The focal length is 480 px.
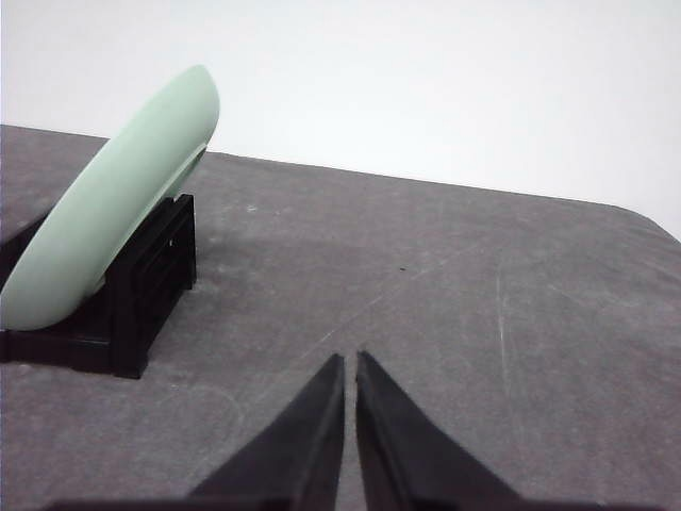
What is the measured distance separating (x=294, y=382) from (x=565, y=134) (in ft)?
1.847

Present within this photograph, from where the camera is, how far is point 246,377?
1.023 ft

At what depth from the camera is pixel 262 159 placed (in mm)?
709

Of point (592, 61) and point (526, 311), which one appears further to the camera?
point (592, 61)

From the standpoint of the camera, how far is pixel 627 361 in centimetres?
37.9

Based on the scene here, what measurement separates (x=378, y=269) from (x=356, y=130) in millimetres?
299

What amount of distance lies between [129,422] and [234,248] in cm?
21.6

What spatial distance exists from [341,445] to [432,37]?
2.061 feet

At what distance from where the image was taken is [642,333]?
418 mm

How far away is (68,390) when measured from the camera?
285mm

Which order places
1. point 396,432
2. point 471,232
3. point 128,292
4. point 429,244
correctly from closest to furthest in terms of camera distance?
point 396,432
point 128,292
point 429,244
point 471,232

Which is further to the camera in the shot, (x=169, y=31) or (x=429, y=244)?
(x=169, y=31)

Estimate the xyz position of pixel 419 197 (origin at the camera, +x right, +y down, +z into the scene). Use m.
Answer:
(0.095, -0.077, 0.651)

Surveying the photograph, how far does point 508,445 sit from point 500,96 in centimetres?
51.1

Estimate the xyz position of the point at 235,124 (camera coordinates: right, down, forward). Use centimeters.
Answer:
(-16.3, -18.6, 68.8)

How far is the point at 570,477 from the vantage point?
27.4 centimetres

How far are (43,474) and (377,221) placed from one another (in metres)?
0.401

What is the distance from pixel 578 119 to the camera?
673mm

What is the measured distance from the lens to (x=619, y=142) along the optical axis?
68.5cm

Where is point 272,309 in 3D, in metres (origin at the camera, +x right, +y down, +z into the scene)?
(-0.061, 0.044, 0.381)

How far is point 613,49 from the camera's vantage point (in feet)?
2.072

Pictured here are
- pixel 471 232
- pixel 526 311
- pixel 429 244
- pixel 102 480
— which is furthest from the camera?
pixel 471 232

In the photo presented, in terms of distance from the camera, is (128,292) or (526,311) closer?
(128,292)
